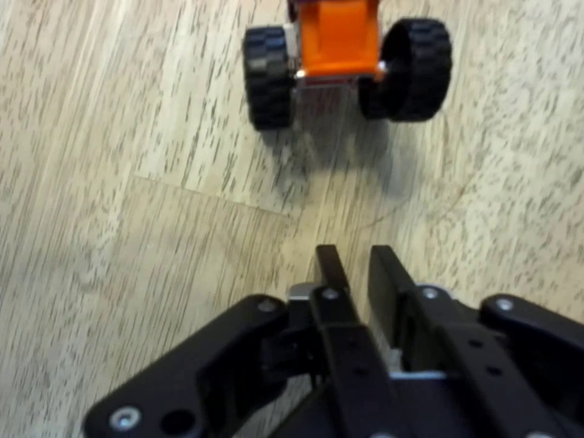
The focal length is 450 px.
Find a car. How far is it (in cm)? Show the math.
Pixel: (324, 50)
Edges: (243, 67), (451, 55)
Size in the image = √((451 − 243)² + (67 − 55)²) = 208 px
Physical size ≈ 5.6 cm
Distance = focal length × physical size / size in the image = 450 × 5.6 / 208 = 12.1 cm
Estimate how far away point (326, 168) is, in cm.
17.3
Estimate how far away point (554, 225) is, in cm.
16.9
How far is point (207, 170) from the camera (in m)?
0.17
